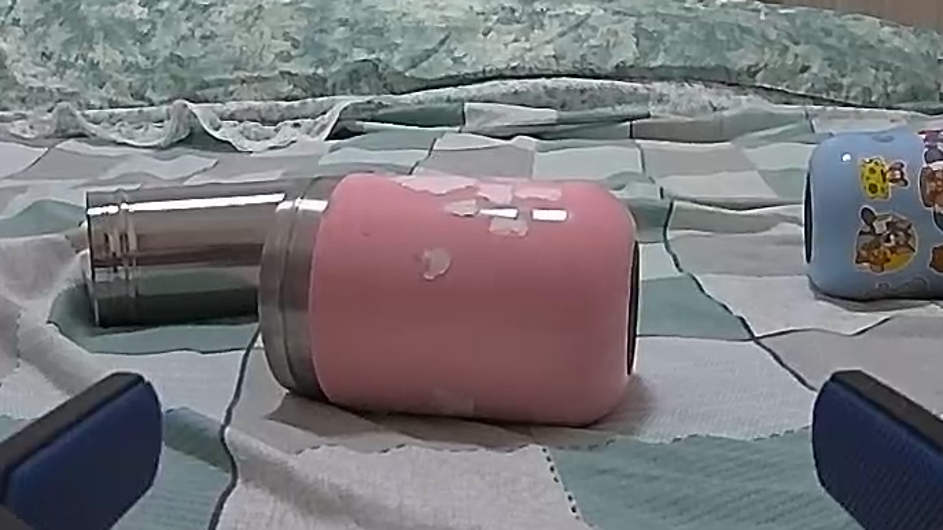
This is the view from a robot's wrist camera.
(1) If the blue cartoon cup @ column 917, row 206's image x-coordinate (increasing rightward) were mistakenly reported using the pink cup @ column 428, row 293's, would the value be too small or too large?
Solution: too small
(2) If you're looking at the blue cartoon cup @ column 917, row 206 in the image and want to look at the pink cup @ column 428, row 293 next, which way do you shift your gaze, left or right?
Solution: left
